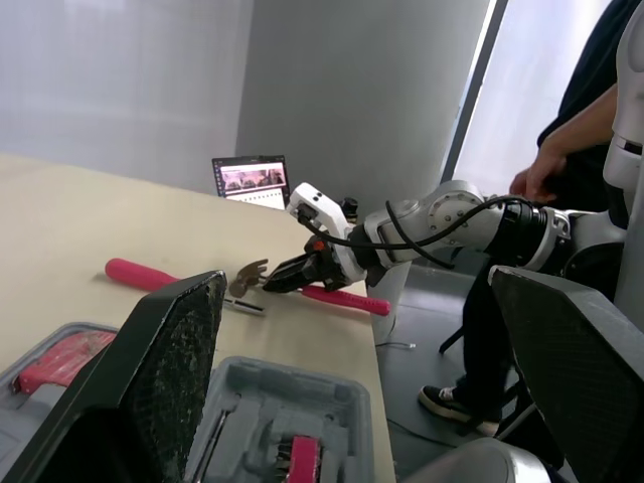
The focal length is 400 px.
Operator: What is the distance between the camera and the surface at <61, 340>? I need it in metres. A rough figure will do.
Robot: It's 0.28 metres away.
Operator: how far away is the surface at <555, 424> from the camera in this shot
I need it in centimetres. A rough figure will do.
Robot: Its depth is about 8 centimetres.
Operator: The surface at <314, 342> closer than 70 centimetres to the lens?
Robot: Yes.
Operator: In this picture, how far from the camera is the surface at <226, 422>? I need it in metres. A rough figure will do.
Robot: Estimated at 0.25 metres.
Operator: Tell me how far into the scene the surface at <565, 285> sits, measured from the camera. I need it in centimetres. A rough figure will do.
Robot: Around 8 centimetres.
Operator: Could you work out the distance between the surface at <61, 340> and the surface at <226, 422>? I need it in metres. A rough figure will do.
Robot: Just about 0.14 metres.
